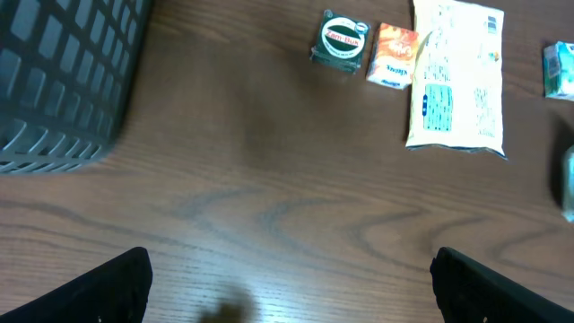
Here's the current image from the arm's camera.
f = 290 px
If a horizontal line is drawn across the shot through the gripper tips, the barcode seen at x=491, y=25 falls above it.
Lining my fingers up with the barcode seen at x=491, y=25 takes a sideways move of 26 centimeters to the right.
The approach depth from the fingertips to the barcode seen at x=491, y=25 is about 35 centimeters.
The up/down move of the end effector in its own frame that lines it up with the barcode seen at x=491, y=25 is 7 centimeters up.
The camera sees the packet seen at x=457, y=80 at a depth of 36 centimeters.
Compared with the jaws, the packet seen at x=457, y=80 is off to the right.
